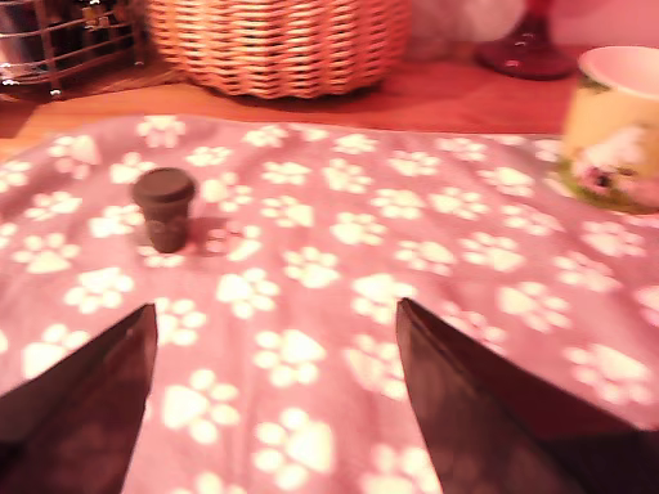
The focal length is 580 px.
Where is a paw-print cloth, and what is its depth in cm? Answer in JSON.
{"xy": [350, 264], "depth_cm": 32.1}
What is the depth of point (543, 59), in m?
0.533
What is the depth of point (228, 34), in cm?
44.2
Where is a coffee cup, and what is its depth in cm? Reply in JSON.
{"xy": [614, 128], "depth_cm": 33.7}
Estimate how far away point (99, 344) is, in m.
0.107
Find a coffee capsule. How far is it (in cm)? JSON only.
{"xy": [164, 206], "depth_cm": 30.2}
